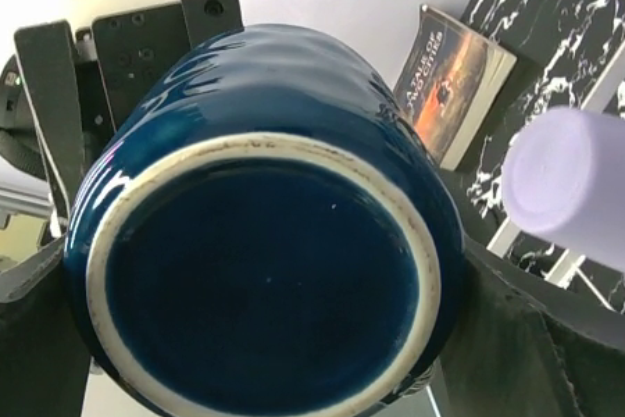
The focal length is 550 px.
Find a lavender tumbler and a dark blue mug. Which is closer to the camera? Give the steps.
Lavender tumbler: pixel (617, 189), depth ≈ 22.1 cm
Dark blue mug: pixel (264, 245), depth ≈ 10.2 cm
Depths: 10.2 < 22.1
Answer: dark blue mug
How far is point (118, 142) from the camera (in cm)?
10.1
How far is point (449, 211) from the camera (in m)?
0.103
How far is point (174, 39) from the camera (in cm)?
22.1
